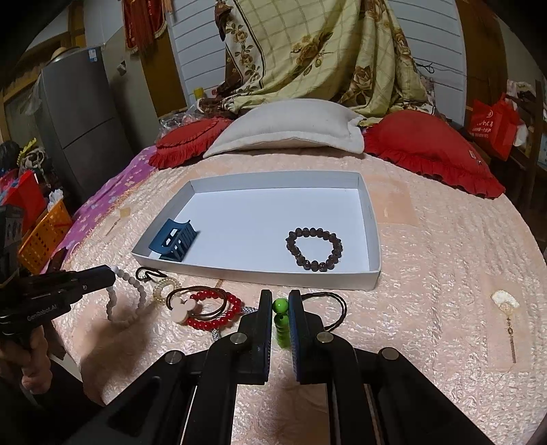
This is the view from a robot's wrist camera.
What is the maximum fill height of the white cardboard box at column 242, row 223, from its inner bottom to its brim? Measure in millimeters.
26 mm

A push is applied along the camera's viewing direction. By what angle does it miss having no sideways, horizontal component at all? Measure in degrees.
51 degrees

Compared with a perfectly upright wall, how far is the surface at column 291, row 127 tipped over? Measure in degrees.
43 degrees

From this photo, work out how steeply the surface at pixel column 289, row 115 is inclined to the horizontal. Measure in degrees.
24 degrees

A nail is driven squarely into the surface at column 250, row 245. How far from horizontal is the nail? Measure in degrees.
89 degrees

